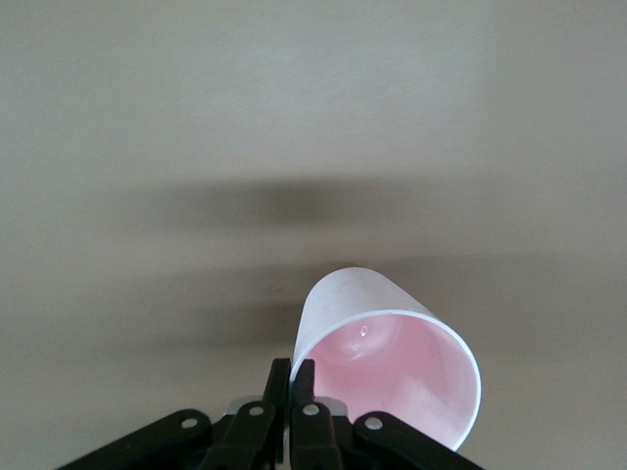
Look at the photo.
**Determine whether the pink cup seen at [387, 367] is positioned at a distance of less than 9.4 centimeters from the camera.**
No.

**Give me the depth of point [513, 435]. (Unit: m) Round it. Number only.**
0.28

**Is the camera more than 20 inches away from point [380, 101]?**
No.

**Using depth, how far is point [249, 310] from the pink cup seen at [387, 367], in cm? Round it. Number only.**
9

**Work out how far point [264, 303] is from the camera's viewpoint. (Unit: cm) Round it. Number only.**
25

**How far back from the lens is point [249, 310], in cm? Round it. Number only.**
25

